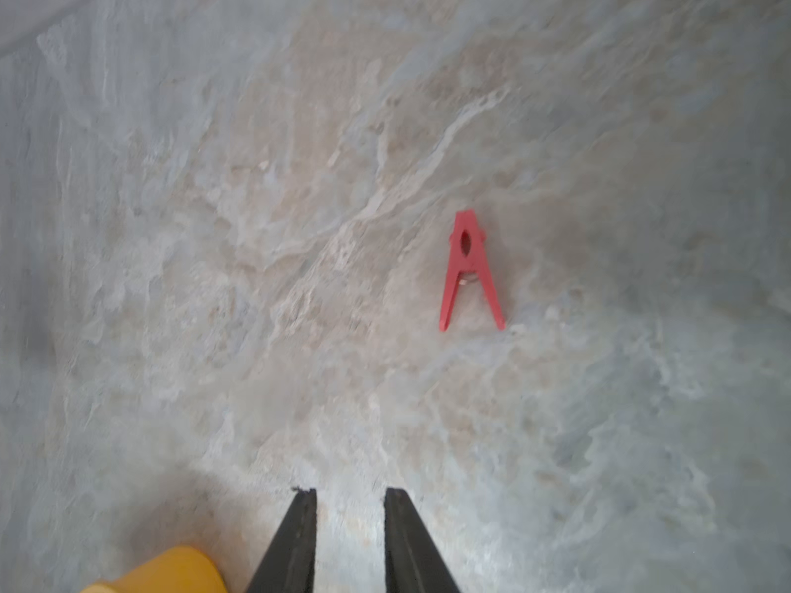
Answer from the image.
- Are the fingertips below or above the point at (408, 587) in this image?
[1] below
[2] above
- [2] above
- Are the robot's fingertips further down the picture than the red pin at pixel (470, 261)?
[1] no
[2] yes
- [2] yes
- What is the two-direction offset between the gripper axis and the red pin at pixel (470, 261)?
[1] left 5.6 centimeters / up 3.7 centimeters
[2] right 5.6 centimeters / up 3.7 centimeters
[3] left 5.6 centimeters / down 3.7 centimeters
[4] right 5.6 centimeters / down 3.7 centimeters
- [2] right 5.6 centimeters / up 3.7 centimeters
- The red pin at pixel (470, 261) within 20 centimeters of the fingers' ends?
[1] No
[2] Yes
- [2] Yes
